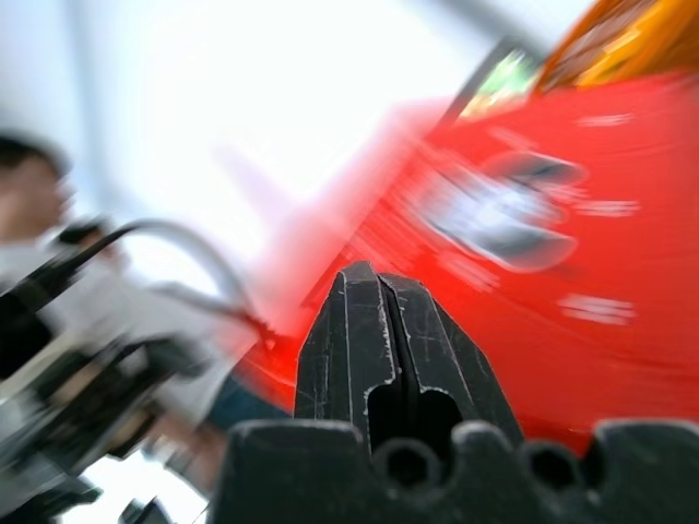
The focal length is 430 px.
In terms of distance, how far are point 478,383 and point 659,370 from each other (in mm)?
122

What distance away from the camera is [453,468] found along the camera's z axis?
0.054m

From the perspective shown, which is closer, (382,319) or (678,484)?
(678,484)

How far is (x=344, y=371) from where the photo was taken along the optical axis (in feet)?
0.209

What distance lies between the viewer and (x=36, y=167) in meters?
0.898

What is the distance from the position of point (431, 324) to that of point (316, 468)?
3.2 cm

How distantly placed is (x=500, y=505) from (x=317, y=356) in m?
0.033

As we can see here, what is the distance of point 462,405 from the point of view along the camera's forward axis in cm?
6.1

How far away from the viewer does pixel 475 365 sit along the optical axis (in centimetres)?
6.8

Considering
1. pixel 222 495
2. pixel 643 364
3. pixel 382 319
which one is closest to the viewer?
pixel 222 495

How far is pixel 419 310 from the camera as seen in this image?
0.076m

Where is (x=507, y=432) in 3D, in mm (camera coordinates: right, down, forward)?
(24, 25, 62)

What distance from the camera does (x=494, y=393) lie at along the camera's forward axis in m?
0.064

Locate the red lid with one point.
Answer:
(546, 284)

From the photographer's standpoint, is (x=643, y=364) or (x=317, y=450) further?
(x=643, y=364)

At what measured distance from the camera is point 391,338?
0.070 metres

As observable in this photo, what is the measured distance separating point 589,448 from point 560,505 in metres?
0.013

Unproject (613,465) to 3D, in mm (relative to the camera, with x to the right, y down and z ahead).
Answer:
(33, 25, 53)
